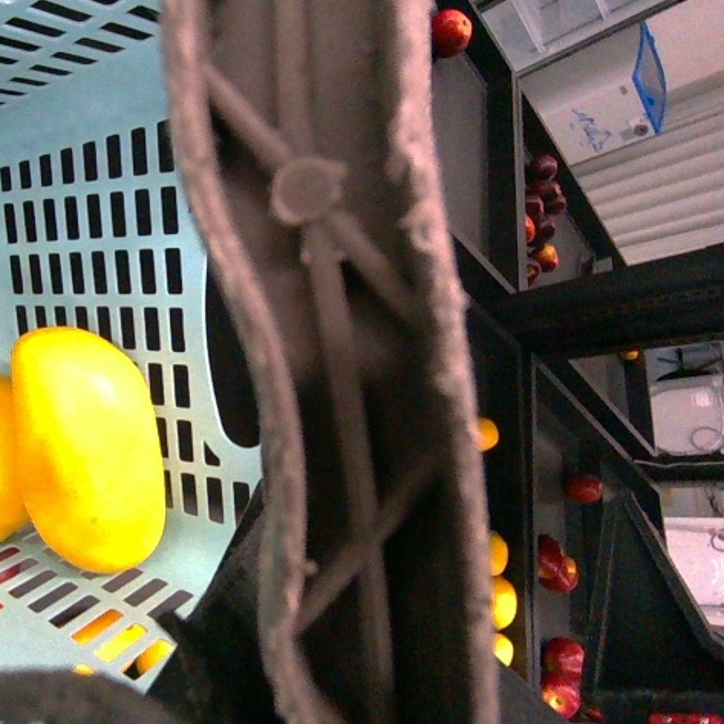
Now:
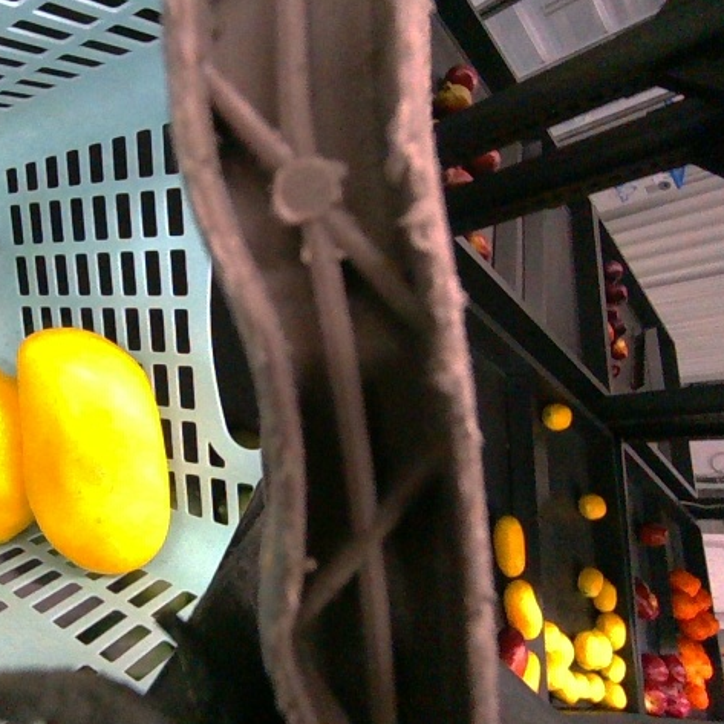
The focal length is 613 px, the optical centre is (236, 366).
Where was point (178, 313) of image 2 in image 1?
[173, 311]
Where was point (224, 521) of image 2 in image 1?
[219, 519]
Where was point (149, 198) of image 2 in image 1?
[143, 196]
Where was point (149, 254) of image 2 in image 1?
[143, 253]
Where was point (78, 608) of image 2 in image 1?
[74, 607]
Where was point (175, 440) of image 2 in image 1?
[170, 438]
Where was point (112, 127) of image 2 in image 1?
[107, 125]
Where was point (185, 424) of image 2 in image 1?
[181, 423]
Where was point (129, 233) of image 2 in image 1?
[123, 231]
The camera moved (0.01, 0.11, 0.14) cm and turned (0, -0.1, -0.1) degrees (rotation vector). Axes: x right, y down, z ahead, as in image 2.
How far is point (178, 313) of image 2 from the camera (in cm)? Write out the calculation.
Match in image 1: (173, 311)
Lens distortion: small
Corrected for the turn = (173, 311) rotated by (0, 0.1, 0.1) degrees = (174, 311)
Parallax in x = 174 - 178 = -4 px, too small to triangulate
Estimated depth ≈ 27.4 cm
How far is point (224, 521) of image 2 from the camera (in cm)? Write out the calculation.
Match in image 1: (219, 519)
Lens distortion: small
Corrected for the turn = (219, 519) rotated by (0, 0.1, 0.1) degrees = (220, 519)
Parallax in x = 220 - 224 = -4 px, too small to triangulate
Estimated depth ≈ 28.6 cm
